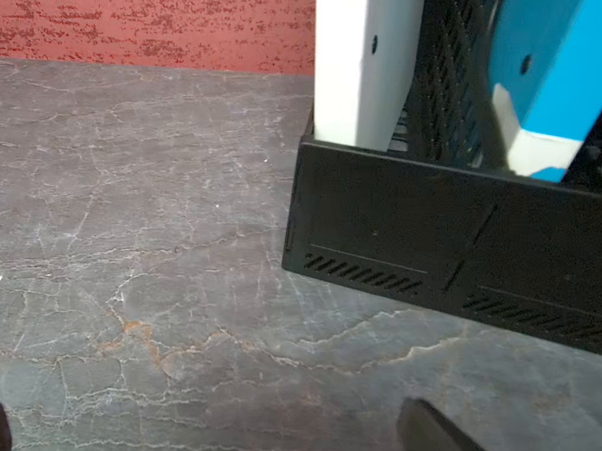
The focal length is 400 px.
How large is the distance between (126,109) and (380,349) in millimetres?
286

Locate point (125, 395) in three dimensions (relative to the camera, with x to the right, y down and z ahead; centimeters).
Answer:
(-8.7, 7.8, 18.4)

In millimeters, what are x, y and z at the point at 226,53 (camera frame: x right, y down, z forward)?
(-83, -179, 423)

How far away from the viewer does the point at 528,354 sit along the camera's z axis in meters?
0.240

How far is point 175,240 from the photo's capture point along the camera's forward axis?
9.92 inches

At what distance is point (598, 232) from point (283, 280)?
141 millimetres

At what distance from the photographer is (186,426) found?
0.181 meters

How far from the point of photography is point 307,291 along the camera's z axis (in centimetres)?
24.3

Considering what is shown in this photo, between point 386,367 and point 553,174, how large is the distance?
0.360ft

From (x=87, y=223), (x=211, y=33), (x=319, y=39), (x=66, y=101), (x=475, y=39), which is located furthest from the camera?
(x=211, y=33)

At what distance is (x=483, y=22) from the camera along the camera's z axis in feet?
0.854

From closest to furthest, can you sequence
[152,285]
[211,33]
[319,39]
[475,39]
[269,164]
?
[319,39]
[152,285]
[475,39]
[269,164]
[211,33]

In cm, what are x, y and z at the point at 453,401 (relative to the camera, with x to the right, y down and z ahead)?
(6.7, 7.7, 21.6)

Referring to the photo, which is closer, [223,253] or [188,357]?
[188,357]

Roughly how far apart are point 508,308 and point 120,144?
0.284 m

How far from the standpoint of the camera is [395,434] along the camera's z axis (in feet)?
0.657

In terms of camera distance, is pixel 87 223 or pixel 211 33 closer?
pixel 87 223

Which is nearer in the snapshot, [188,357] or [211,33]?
[188,357]

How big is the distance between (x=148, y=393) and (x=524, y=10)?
9.78 inches

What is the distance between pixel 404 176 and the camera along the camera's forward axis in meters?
0.192

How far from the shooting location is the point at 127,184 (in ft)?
0.915

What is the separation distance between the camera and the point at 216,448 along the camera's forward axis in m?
0.179

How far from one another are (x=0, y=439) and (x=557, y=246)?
0.718ft
